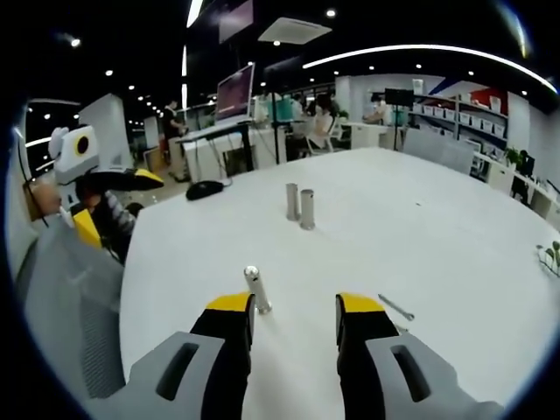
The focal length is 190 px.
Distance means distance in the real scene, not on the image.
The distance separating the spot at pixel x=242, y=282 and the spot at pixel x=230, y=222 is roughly 6.0 in.
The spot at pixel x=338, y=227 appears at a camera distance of 11.8 in.
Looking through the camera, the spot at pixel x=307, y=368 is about 4.7 in away.
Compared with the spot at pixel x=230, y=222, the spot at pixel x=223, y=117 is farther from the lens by 16.1 in.
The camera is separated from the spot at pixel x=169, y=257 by 10.0 in.
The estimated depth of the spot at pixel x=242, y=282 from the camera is 8.4 in.
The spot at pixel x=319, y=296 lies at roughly 7.5 in from the camera.
